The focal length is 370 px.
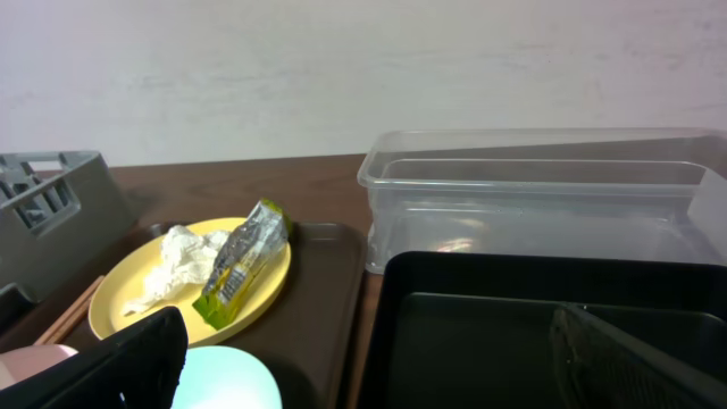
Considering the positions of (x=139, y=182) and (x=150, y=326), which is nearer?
(x=150, y=326)

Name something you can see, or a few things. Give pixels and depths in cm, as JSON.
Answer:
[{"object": "wrapper", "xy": [242, 264], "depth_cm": 32.7}, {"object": "black tray", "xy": [487, 330], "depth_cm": 29.1}, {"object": "plate", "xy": [124, 307], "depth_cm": 33.7}]

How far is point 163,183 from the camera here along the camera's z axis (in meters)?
0.60

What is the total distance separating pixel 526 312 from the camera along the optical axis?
302 mm

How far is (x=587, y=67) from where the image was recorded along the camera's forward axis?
0.53 metres

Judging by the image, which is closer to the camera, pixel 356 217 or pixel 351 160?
pixel 356 217

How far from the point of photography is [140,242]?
444mm

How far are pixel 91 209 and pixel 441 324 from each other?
0.42m

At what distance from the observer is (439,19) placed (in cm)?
51.4

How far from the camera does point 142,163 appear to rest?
672 millimetres

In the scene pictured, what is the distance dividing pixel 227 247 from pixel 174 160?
16.35 inches

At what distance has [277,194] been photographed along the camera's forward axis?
20.84 inches

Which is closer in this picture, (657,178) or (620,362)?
(620,362)

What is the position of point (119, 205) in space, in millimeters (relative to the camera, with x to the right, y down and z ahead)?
(-314, 3, 477)

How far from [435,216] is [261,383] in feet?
0.65

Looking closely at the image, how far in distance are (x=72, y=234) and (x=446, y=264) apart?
1.343 feet

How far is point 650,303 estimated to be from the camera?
0.29 metres

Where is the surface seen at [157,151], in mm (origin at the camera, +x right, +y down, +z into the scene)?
(-363, -92, 656)
